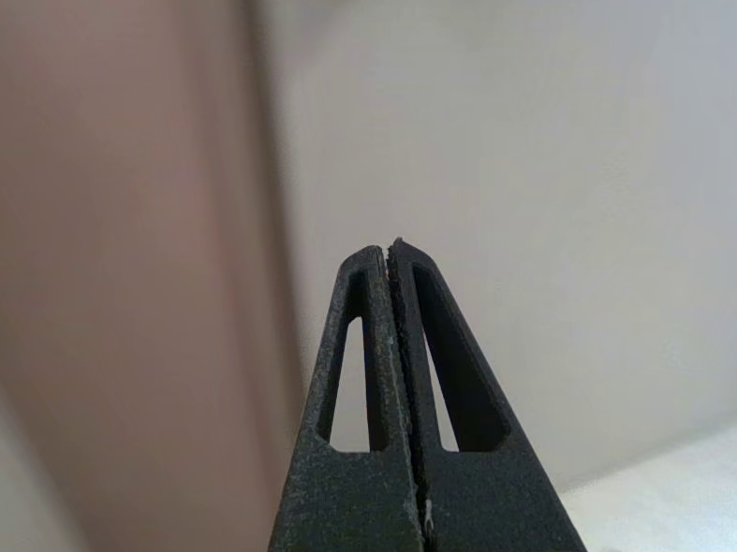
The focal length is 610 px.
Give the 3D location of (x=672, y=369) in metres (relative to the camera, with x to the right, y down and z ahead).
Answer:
(0.462, 0.142, 0.945)

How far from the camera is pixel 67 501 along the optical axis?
0.74 meters

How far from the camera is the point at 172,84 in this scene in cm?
51.8

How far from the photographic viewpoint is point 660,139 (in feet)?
2.22

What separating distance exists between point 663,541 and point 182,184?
0.90 m

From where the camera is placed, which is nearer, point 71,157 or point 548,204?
point 71,157

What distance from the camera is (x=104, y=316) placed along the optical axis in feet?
2.02

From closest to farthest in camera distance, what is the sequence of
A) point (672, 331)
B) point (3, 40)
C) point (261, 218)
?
point (3, 40), point (261, 218), point (672, 331)

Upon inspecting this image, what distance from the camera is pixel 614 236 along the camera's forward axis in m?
0.73

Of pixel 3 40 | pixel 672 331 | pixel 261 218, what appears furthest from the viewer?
pixel 672 331

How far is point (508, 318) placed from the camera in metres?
0.75

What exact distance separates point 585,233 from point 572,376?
0.24m

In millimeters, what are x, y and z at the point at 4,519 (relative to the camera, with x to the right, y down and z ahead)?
(-308, 207, 485)

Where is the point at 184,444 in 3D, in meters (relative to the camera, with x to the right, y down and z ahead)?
(-0.232, 0.213, 0.745)

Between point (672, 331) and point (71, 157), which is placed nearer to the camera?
point (71, 157)

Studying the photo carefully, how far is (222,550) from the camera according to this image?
2.917 ft

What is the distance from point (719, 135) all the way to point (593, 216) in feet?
0.55

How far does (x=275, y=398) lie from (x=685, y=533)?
71.0 cm

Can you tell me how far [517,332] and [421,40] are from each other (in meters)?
0.39

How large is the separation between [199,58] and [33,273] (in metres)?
0.26

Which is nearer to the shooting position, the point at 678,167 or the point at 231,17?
the point at 231,17

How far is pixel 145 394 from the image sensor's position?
26.95 inches

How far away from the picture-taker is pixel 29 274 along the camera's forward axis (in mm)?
567
